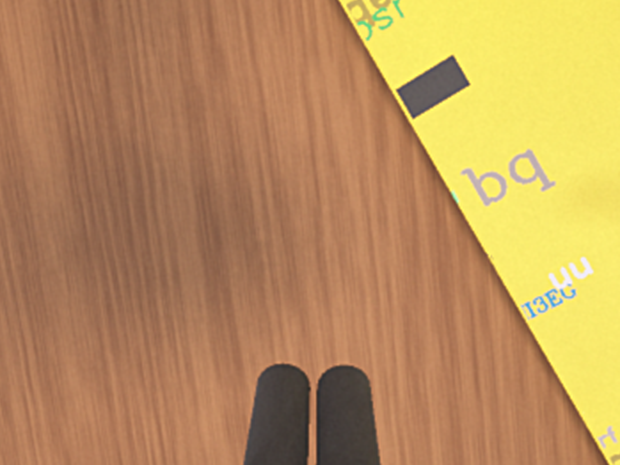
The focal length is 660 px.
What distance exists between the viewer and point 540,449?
0.833ft

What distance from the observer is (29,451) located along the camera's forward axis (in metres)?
0.291

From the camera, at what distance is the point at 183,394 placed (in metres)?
0.275

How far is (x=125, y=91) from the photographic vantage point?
0.261 metres

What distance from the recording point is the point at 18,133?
27.1 cm

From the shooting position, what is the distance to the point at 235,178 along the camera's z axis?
0.259 m

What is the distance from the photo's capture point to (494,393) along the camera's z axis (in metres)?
0.254

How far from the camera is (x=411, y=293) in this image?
0.832 ft

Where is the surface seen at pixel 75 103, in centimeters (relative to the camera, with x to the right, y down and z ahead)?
(-9.5, -5.2, 26.5)

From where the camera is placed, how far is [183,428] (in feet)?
0.911
